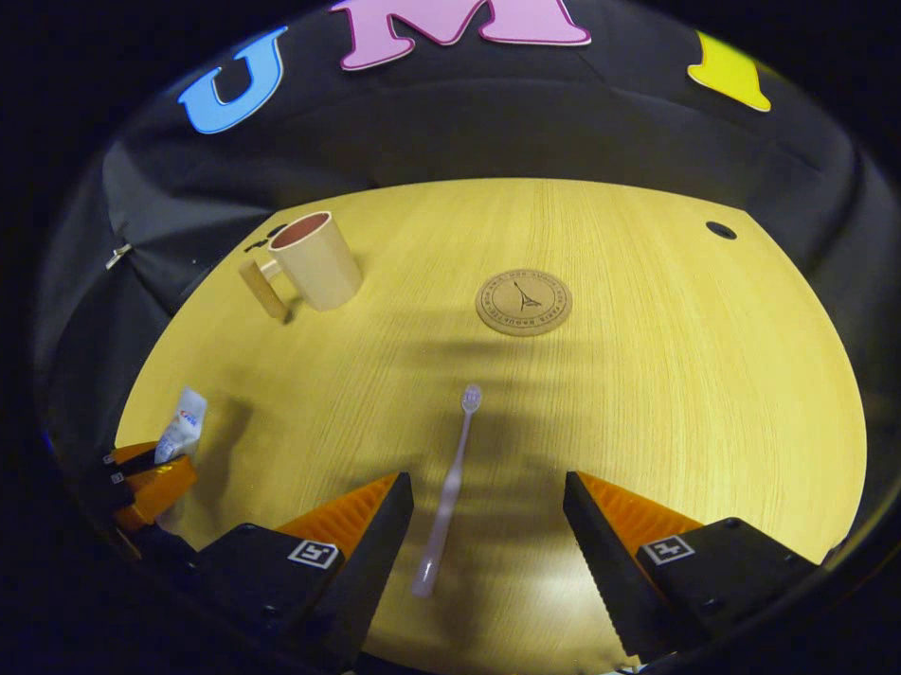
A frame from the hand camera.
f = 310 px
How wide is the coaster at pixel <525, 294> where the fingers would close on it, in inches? roughly 3.6 inches
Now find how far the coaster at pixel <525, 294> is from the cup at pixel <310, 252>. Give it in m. roughly 0.221 meters
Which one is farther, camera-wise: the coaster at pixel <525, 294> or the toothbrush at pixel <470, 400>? the coaster
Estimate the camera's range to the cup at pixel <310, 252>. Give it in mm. roughly 257 millimeters
